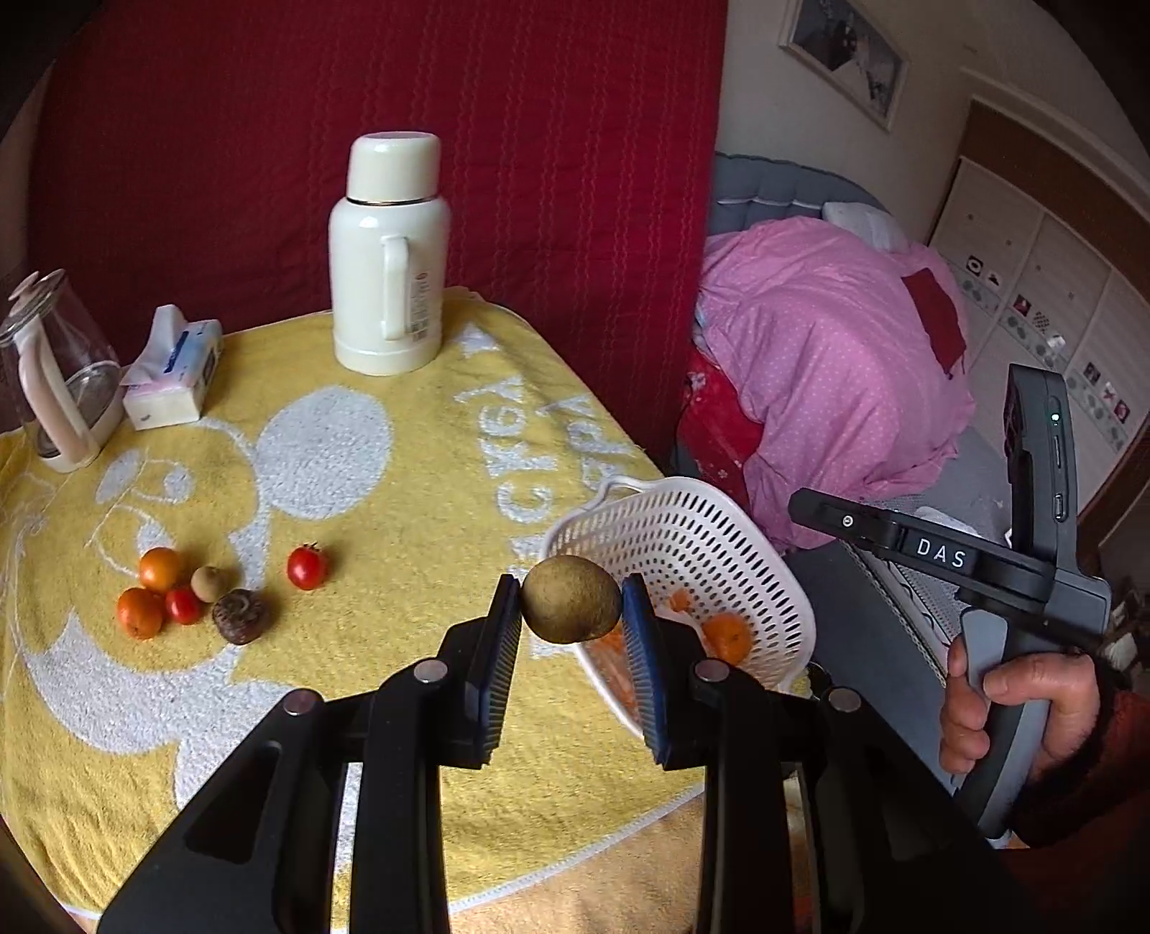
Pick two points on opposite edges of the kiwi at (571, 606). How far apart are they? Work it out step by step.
Physical span ≈ 2.6 cm
Edges: (567, 554), (575, 642)
Apparent span = √((575 - 567)² + (642 - 554)²) = 88 px
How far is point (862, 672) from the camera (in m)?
0.92
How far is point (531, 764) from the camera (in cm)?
22.9
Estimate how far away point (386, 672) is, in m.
0.25
